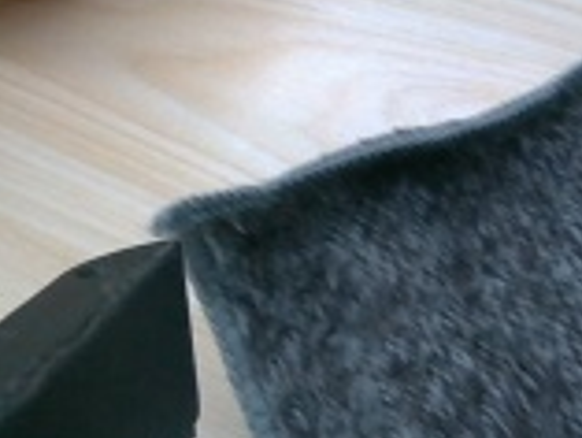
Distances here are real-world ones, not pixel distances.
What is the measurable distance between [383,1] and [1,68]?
0.109 m

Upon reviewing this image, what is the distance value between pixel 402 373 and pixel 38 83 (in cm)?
14.4

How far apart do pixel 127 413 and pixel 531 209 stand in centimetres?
10.1

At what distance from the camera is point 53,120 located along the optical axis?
237mm

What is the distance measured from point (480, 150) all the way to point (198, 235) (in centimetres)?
5.8

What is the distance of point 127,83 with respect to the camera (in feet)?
0.773

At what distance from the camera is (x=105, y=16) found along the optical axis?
0.249m

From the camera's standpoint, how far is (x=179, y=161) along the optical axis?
0.219 meters

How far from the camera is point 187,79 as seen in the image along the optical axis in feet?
0.757

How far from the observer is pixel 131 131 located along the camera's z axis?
22.8cm

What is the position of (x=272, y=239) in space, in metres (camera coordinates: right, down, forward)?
(-0.003, 0.004, 0.156)

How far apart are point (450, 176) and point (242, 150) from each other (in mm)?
71

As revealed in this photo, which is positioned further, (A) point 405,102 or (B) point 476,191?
(A) point 405,102

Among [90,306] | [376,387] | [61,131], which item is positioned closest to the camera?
[90,306]

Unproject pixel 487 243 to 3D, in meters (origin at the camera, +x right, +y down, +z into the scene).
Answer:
(0.039, 0.005, 0.158)

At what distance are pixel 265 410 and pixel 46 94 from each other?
0.408 feet

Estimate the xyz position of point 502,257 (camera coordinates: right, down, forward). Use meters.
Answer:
(0.042, 0.008, 0.156)

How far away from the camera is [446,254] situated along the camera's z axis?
0.157m

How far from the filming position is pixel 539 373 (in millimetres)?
144

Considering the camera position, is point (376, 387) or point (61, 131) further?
point (61, 131)

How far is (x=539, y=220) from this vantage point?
0.515ft

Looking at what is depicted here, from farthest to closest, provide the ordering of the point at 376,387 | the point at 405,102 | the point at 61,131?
the point at 61,131 → the point at 405,102 → the point at 376,387
